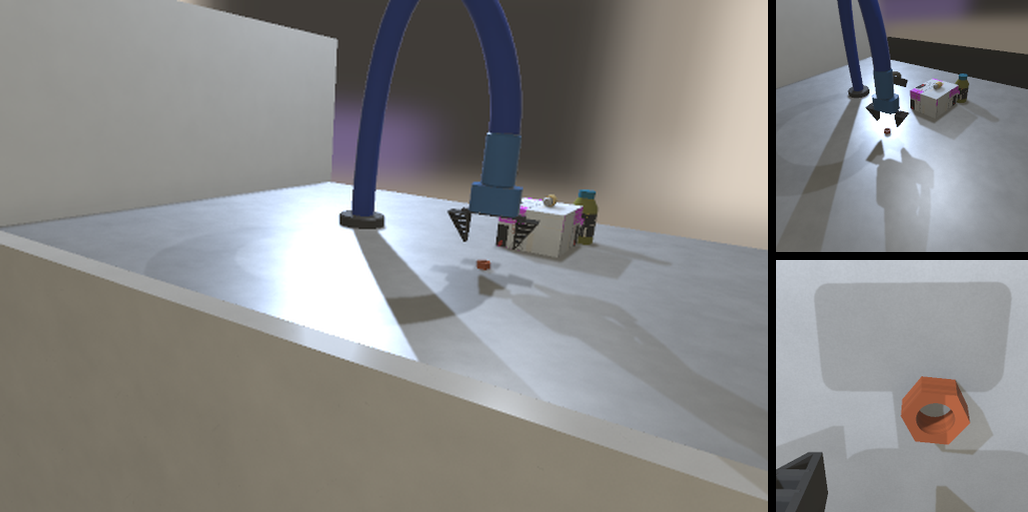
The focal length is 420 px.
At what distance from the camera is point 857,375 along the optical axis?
0.140 metres

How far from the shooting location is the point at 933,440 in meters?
0.140

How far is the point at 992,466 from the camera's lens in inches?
6.21

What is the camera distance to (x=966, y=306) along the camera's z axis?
0.415 feet

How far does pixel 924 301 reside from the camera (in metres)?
0.126

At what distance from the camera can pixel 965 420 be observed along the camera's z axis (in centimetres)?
13.5

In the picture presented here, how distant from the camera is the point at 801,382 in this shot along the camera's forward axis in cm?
14.3
